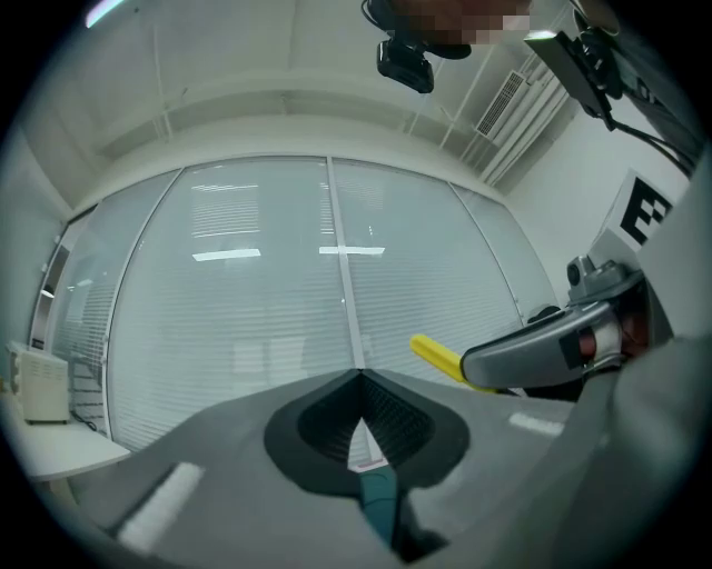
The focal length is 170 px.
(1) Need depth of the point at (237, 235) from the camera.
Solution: around 59.9 cm
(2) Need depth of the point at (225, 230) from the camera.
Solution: around 59.2 cm
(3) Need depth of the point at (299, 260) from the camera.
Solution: around 61.6 cm
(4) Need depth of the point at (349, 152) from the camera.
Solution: around 107.5 cm
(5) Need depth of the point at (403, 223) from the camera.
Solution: around 84.0 cm
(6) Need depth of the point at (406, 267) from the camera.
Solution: around 72.0 cm
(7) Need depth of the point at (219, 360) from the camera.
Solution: around 40.5 cm
